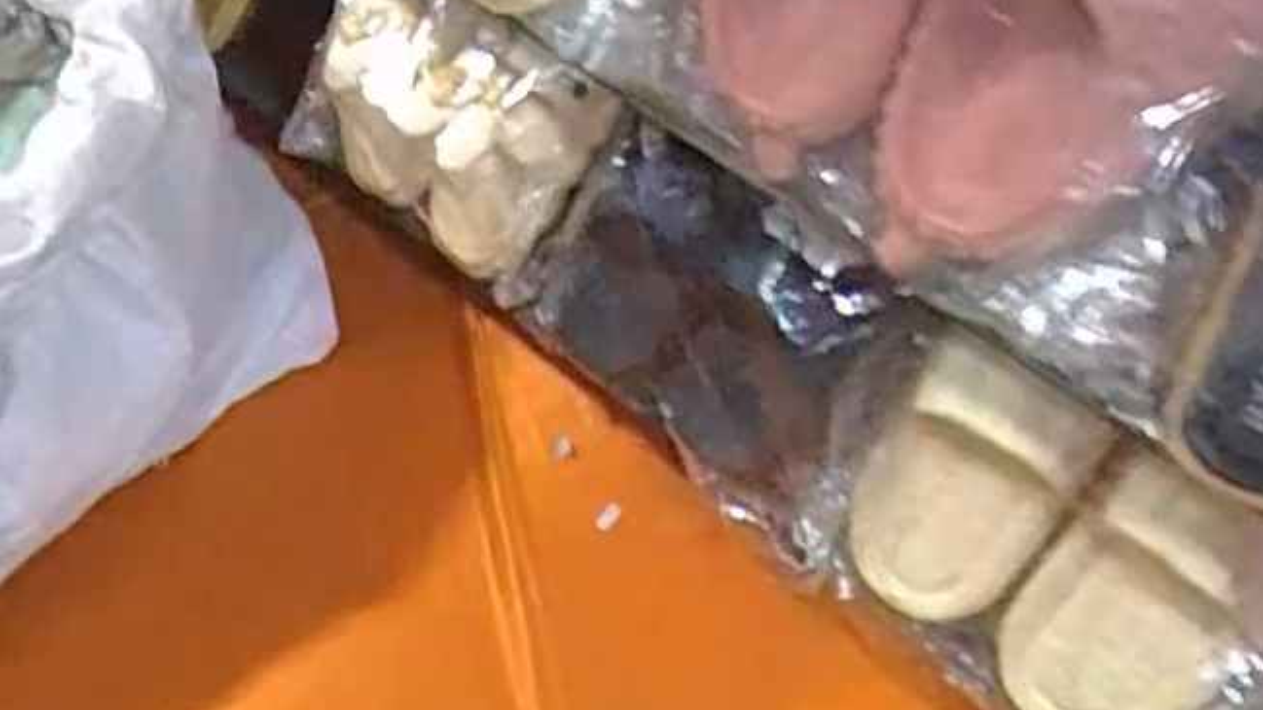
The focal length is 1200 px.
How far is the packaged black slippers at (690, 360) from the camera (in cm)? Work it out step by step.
Edge pixels: (504, 294), (834, 540)
Actual span ≈ 24.0 cm
Apparent span = √((834 − 504)² + (540 − 294)²) = 412 px
Depth = focal length × actual span / apparent span = 1200 × 24.0 / 412 = 69.9 cm
